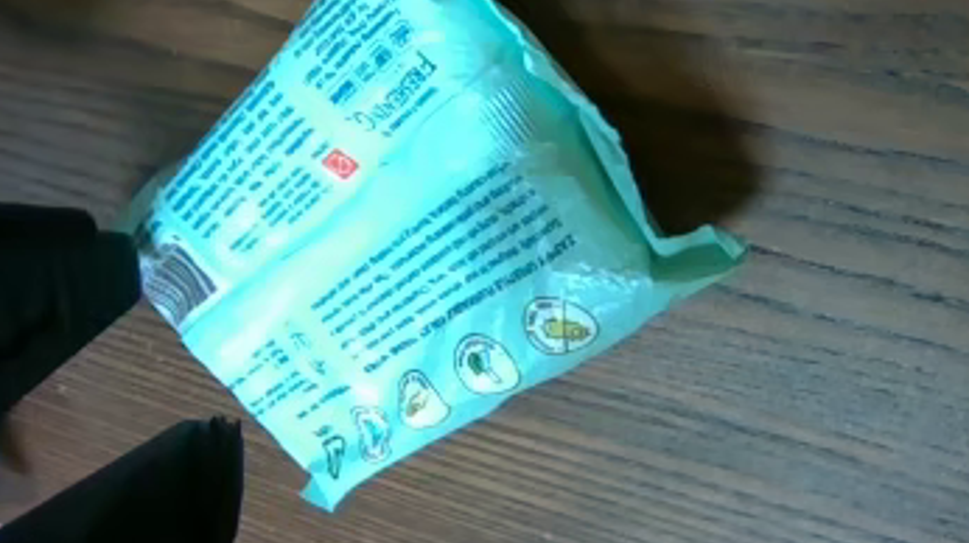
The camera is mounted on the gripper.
Prompt: Which one is closer to the fingertips here, the barcode or the snack pouch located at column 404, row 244? Format: JSON
Response: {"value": "snack pouch"}

